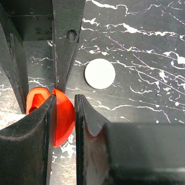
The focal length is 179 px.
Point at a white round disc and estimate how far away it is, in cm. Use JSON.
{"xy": [99, 73], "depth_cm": 29.1}
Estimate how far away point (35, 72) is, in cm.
29.6
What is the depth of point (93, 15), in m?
0.323
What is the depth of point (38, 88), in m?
0.154
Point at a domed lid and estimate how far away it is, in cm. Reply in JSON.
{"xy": [62, 114], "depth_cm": 13.8}
